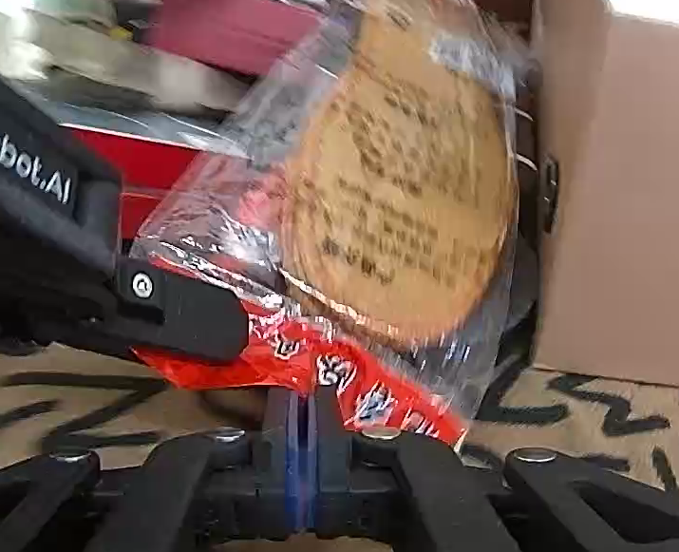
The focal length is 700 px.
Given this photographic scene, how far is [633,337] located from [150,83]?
0.191m

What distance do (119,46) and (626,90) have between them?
0.579 feet

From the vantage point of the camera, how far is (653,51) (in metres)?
0.157

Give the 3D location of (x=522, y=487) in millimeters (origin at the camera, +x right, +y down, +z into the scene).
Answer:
(23, 27, 86)

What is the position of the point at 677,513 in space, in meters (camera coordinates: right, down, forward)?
(0.040, 0.028, 0.074)

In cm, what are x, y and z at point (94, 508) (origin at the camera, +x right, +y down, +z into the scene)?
(-3.1, 3.0, 8.3)

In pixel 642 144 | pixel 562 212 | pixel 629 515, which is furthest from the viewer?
pixel 562 212

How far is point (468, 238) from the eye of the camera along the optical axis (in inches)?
8.90

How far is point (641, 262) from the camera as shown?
195 millimetres

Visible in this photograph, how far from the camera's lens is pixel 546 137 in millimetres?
271

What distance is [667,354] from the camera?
0.698 ft

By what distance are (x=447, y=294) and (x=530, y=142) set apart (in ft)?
0.423

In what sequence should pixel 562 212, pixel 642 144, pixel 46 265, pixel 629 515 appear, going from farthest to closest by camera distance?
1. pixel 562 212
2. pixel 642 144
3. pixel 46 265
4. pixel 629 515

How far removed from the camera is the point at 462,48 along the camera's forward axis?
0.292 meters

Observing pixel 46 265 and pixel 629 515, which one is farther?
pixel 46 265

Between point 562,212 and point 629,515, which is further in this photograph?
point 562,212

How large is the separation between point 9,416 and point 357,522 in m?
0.145

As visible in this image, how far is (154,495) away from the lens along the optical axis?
0.263 ft

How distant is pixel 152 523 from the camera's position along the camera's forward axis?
74mm

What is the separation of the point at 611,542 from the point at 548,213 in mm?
179

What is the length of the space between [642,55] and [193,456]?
0.139m

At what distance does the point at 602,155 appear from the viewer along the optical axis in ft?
0.586

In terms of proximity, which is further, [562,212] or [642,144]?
[562,212]
